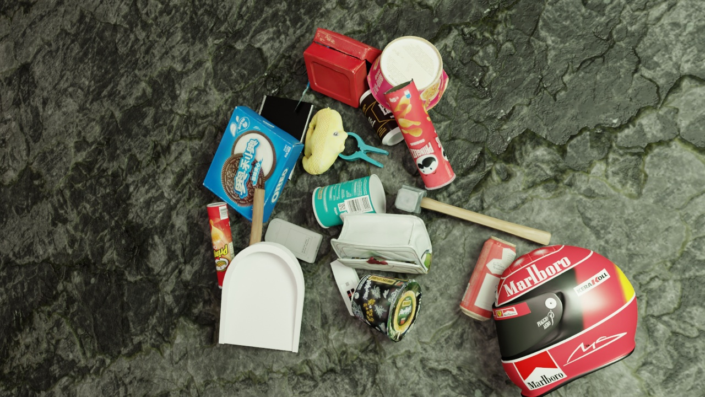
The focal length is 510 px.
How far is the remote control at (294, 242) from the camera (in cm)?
126.7
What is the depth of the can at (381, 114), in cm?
118.5
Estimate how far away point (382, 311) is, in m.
1.045
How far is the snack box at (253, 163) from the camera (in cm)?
127.8
